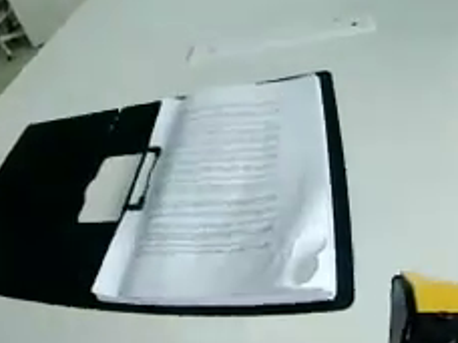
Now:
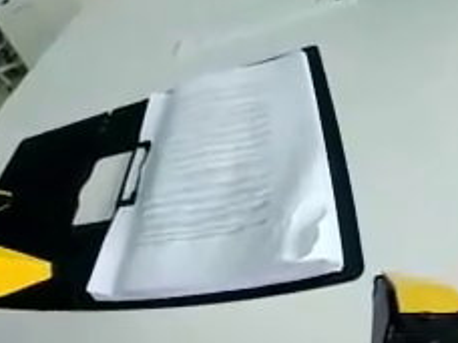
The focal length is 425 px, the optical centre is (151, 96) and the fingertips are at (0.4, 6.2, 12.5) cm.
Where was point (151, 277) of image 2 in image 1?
[156, 285]
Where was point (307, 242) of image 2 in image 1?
[306, 271]
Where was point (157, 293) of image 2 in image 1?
[161, 300]
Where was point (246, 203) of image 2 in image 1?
[251, 224]
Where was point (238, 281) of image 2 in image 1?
[239, 298]
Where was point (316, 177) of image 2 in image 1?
[319, 207]
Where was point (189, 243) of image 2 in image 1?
[195, 257]
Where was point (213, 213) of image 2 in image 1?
[219, 230]
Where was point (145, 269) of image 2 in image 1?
[151, 277]
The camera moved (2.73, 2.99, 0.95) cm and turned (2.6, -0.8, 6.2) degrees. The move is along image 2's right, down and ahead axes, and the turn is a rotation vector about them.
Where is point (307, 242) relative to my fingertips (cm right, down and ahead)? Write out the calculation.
Match in image 1: (306, 271)
Lens distortion: too large to triangulate
Estimated depth ≈ 27.9 cm
Right of the camera ≈ 11.2 cm
Down from the camera ≈ 10.5 cm
From the fingertips = (right, down, depth) - fingertips = (11.2, 10.5, 27.9) - (0.4, 6.2, 12.5) = (10.8, 4.3, 15.4) cm
Between the fingers? no
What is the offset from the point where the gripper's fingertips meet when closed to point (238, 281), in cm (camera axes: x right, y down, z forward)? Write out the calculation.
Match in image 1: (239, 298)
Lens distortion: too large to triangulate
Estimated depth ≈ 28.8 cm
Right of the camera ≈ 6.4 cm
Down from the camera ≈ 13.7 cm
From the fingertips = (right, down, depth) - fingertips = (6.4, 13.7, 28.8) - (0.4, 6.2, 12.5) = (6.0, 7.5, 16.3) cm
Between the fingers? no
